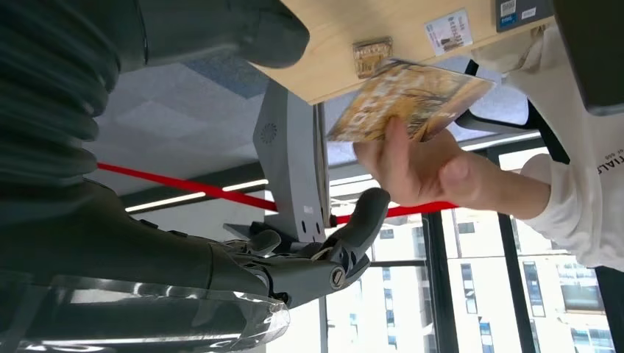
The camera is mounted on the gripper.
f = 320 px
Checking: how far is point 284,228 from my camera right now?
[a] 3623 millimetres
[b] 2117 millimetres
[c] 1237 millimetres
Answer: [c] 1237 millimetres
